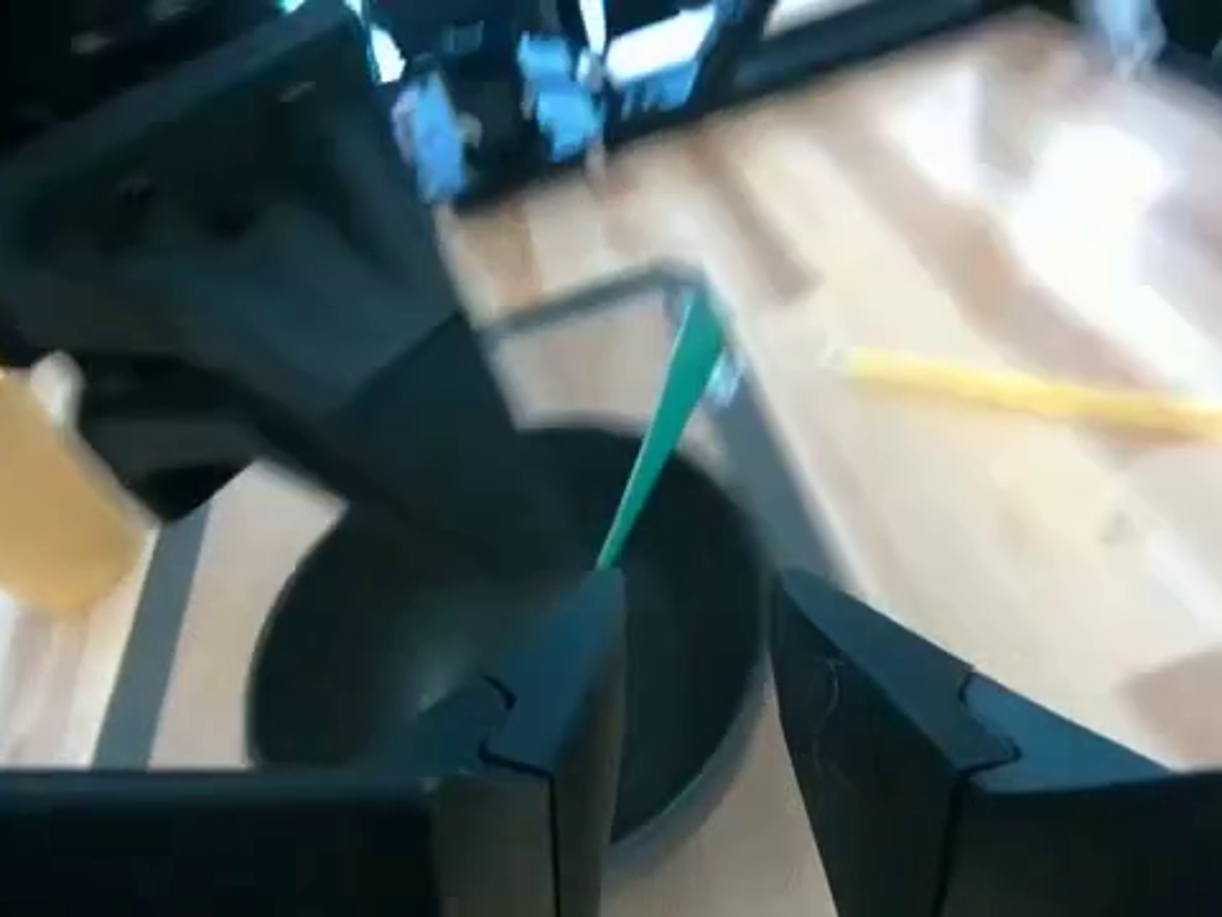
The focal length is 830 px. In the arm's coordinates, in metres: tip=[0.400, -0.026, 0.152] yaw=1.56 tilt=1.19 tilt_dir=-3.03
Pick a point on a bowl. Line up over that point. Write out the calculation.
Bowl: pixel (444, 666)
Spot straight below the gripper: below the picture
Gap right in the picture ≈ -0.118 m
Gap up in the picture ≈ 0.097 m
Picture right, in the arm's axes = (cos(yaw), sin(yaw)) = (cos(1.56), sin(1.56)) = (0.011, 1.000)
Picture up, in the arm's axes = (-sin(yaw), cos(yaw)) = (-1.000, 0.011)
Move = gap right · picture right + gap up · picture up = -0.118 · (0.011, 1.000) + 0.097 · (-1.000, 0.011) = (-0.098, -0.117) m
New position = tip + move = (0.400, -0.026) + (-0.098, -0.117) = (0.302, -0.143) m
Length of the move = √((-0.098)² + (-0.117)²) = 0.153 m
Lined up to begin with (within 0.02 m)? 0.153 ≥ 0.02, so no
